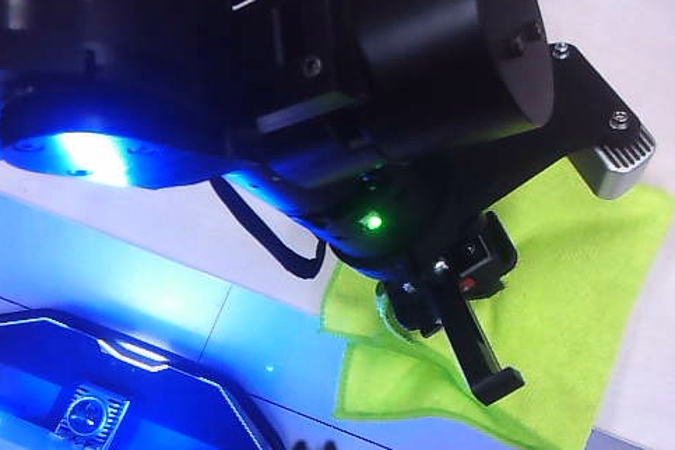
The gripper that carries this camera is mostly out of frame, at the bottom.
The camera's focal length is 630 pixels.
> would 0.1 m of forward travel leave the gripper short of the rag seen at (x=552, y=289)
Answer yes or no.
Yes.
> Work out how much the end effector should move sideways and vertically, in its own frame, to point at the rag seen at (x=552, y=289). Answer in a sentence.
In the end effector's frame, pointing the fingers straight at the rag seen at (x=552, y=289) calls for a shift of 4.0 in right and 5.4 in down.
